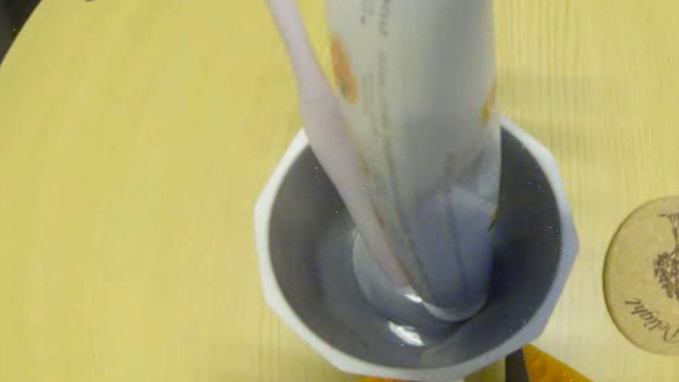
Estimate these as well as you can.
range to the spot at pixel (203, 83): 0.27 m
the spot at pixel (105, 166) depth estimate: 0.28 m
depth reading for the coaster at (677, 273): 0.16 m
nearest to cam (the spot at pixel (277, 347)|the worktop at (120, 220)): the spot at pixel (277, 347)
